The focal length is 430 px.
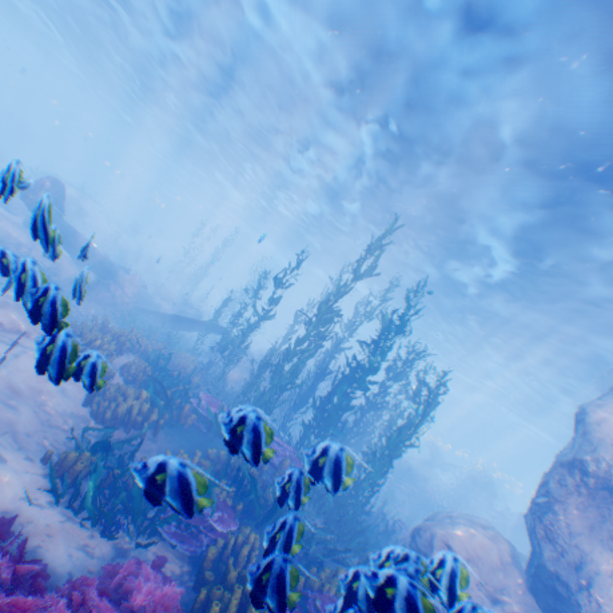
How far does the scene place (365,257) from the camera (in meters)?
12.7

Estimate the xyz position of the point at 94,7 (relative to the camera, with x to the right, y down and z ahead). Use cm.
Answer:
(-1247, -1739, 2513)

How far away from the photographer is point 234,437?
3.79 metres

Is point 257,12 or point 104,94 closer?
point 257,12

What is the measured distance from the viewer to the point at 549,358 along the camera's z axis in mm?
26898

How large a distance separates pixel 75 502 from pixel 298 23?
15.4 m

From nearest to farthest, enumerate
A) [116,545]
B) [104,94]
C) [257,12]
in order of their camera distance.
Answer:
[116,545] < [257,12] < [104,94]

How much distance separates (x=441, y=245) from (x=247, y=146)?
14.7 metres

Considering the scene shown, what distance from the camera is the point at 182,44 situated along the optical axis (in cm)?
2187

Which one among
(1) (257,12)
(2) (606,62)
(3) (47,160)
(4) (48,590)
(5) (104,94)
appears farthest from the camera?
(3) (47,160)

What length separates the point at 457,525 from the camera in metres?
10.5

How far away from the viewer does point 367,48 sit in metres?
13.7

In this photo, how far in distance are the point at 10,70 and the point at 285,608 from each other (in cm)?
10208

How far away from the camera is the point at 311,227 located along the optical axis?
3643cm

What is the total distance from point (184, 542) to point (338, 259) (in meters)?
34.7

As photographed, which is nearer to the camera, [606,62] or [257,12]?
[606,62]

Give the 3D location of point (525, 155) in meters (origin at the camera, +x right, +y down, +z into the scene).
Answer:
(6.49, -4.46, 13.33)

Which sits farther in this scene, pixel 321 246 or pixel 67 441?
pixel 321 246

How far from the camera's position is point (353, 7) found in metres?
12.6

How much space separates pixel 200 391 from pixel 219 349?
17.9ft

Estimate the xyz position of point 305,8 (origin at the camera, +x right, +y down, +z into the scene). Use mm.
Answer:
(-96, -9337, 13905)

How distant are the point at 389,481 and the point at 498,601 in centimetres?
1403

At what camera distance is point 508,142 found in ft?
43.7
